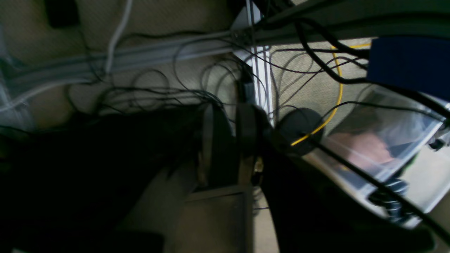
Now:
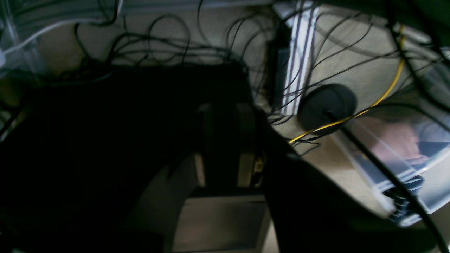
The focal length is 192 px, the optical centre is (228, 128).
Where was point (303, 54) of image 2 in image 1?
[267, 86]
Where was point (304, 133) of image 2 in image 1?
hidden
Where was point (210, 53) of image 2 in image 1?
[188, 95]
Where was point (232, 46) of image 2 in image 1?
[207, 88]
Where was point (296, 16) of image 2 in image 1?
[253, 57]
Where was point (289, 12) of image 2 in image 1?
[247, 55]
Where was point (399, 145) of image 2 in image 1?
[370, 152]
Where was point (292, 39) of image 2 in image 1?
[254, 75]
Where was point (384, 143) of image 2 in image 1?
[357, 153]
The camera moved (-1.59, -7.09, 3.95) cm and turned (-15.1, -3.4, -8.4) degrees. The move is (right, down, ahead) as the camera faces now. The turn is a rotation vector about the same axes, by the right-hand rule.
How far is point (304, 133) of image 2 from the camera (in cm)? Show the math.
In image 1: hidden, so can't triangulate
Estimated depth ≈ 73.7 cm
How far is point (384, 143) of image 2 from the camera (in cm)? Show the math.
In image 1: (357, 153)
Lens distortion: small
With the camera's turn undone = (357, 153) rotated by (15.1, 3.4, 8.4) degrees = (371, 122)
Shift in y = 122 − 143 = -21 px
Pixels from centre = 122 − 128 = -6 px
Depth = (focal length × move down − pixels from centre × move ahead) ÷ shift = (192 × (-7.09) − (-6) × 3.95) ÷ (-21) = (-1361.28 − (-23.7)) ÷ (-21) = -1337.58 ÷ (-21) = 63.7 cm
